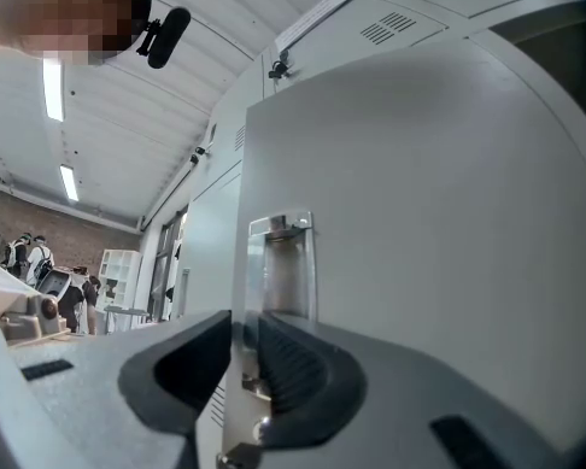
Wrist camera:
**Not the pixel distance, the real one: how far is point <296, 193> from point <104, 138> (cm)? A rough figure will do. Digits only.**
283

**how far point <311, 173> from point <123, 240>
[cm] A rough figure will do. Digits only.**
477

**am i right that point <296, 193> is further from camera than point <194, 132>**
no

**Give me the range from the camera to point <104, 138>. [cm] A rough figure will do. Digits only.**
130

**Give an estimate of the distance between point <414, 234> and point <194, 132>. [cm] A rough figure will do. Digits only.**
227

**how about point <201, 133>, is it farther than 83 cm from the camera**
yes

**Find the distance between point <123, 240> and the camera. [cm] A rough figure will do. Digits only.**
300

